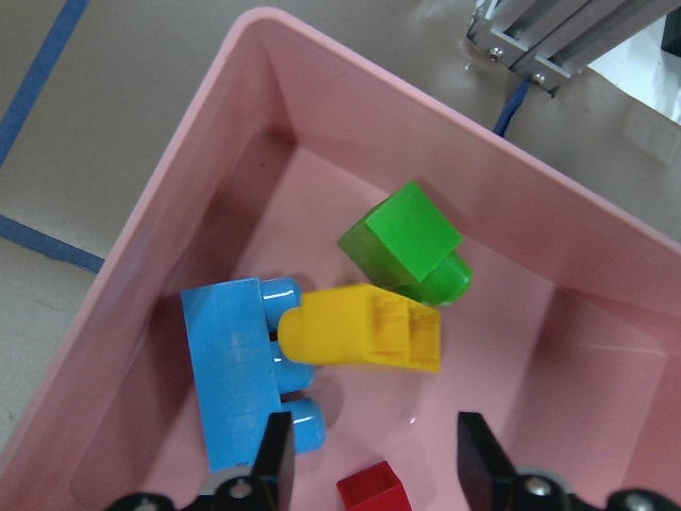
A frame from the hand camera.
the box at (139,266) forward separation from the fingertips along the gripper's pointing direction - 1.6 in.
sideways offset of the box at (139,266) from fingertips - Left by 3.7 in.
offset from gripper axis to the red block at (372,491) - Right by 0.1 in / down by 2.9 in.
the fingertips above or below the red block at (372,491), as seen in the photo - Above.
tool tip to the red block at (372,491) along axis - 3.4 in.
